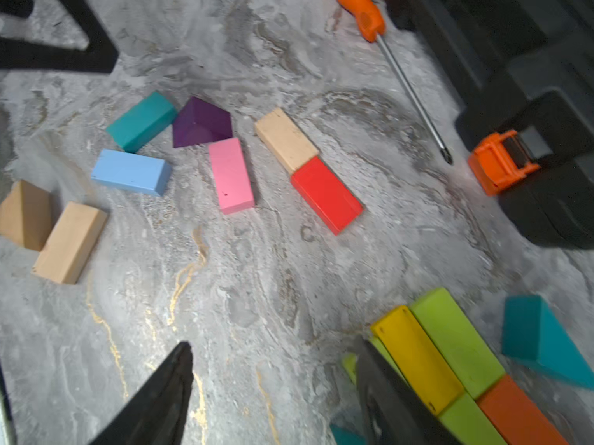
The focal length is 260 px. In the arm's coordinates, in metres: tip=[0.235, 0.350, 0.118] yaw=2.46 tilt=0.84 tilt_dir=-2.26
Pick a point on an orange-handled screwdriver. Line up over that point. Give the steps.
Orange-handled screwdriver: at (363, 13)
Where the gripper would land: (275, 337)
Gap right in the image ≈ 0.091 m
Gap up in the image ≈ 0.293 m
Image right, in the arm's axes = (cos(yaw), sin(yaw)) = (cos(2.46), sin(2.46)) = (-0.777, 0.630)
Image up, in the arm's axes = (-sin(yaw), cos(yaw)) = (-0.630, -0.777)
Move = gap right * image right + gap up * image up = 0.091 * (-0.777, 0.630) + 0.293 * (-0.630, -0.777) = (-0.255, -0.170) m
Goal = tip + move = (0.235, 0.350) + (-0.255, -0.170) = (-0.020, 0.180) m
Length of the move = sqrt((-0.255)^2 + (-0.170)^2) = 0.306 m
Already lined up (within 0.02 m)? 0.306 >= 0.02, so no
